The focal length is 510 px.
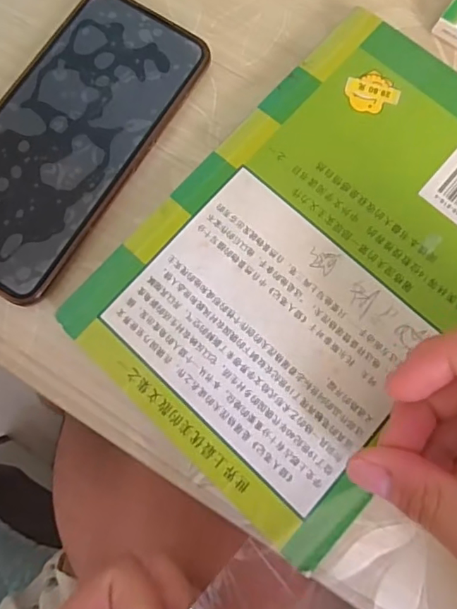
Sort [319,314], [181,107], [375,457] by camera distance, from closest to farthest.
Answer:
1. [375,457]
2. [319,314]
3. [181,107]

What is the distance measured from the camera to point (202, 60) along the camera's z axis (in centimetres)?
23.7

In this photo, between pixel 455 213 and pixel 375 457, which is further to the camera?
pixel 455 213

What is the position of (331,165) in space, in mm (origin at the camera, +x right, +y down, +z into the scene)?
(47, -64, 227)

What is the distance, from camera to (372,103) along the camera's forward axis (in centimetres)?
23.0

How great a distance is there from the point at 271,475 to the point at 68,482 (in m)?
0.223

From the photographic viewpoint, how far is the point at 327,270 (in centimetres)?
22.2

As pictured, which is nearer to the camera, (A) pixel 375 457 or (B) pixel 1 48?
(A) pixel 375 457

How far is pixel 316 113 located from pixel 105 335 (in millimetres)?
138

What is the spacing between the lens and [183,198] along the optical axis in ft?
0.745

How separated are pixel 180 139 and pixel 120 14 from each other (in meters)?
0.069

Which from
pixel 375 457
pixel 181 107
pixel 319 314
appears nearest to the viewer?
pixel 375 457

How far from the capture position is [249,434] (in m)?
0.215

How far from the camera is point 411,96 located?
9.03 inches

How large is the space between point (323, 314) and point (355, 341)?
17 millimetres

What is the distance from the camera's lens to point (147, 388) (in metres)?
0.217

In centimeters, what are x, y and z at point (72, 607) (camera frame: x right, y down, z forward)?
(-5.9, 11.2, 21.0)

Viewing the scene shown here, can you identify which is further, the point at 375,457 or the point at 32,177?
the point at 32,177

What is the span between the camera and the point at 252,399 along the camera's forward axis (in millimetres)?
216

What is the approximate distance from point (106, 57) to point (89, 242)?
0.091 metres

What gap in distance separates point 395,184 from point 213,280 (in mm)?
93

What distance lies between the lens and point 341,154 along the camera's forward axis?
0.747 feet

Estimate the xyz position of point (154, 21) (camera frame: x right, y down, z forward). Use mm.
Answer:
(-37, -141, 238)
